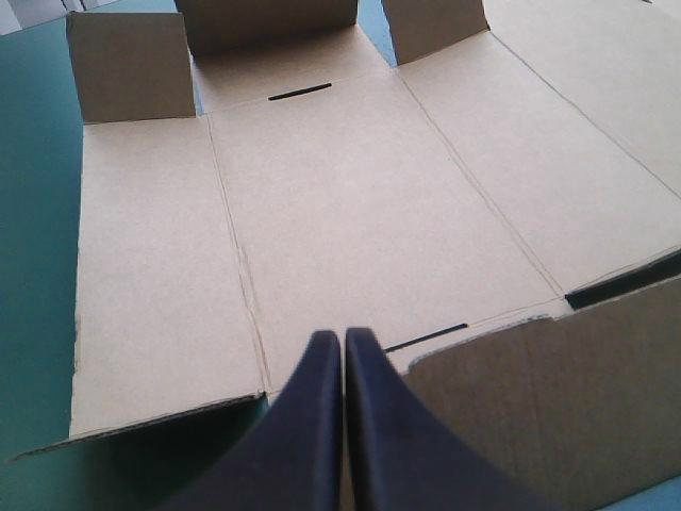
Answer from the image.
Which has more distance from the camera: the surface at 530,58 or the box floor near 351,213? Format: JSON
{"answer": "surface at 530,58"}
is the surface at 663,202 closer than 15 centimetres to the camera
Format: JSON
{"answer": false}
i need the depth for the surface at 386,475
Measure in centimetres. Round it. Format: JSON
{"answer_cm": 6}
Is the surface at 133,150 nearer to the point the photo was taken from than the surface at 89,373? Format: JSON
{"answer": false}
